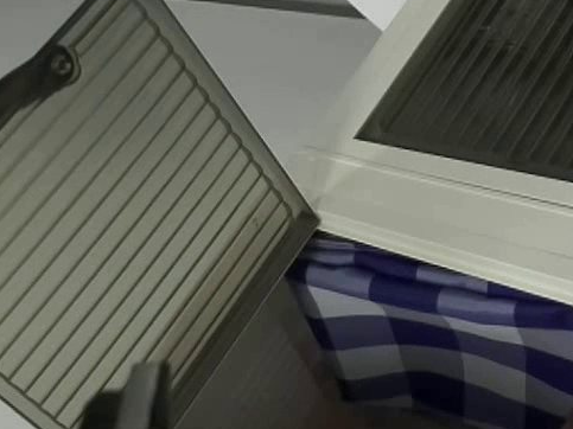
How far away from the viewer does the blue-and-white checked cloth at (x=454, y=335) sit?

The blue-and-white checked cloth at (x=454, y=335) is at a depth of 552 millimeters.

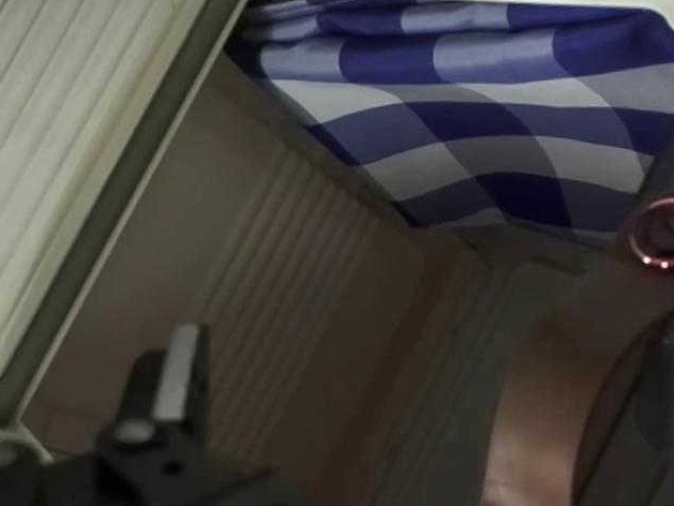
How far away from the viewer does the brown strap handle at (x=543, y=401) sit?

The brown strap handle at (x=543, y=401) is at a depth of 157 millimeters.

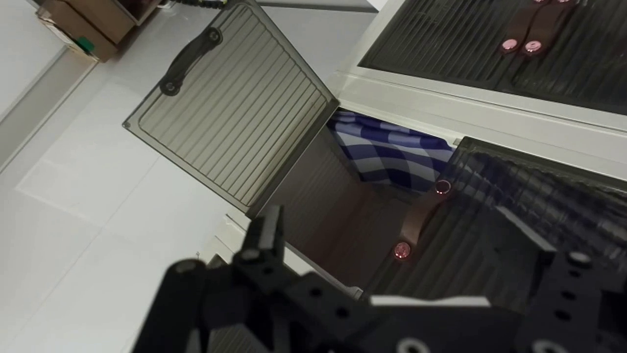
How far away from the viewer does the strap handle at (x=417, y=222) sit?

The strap handle at (x=417, y=222) is at a depth of 345 millimeters.

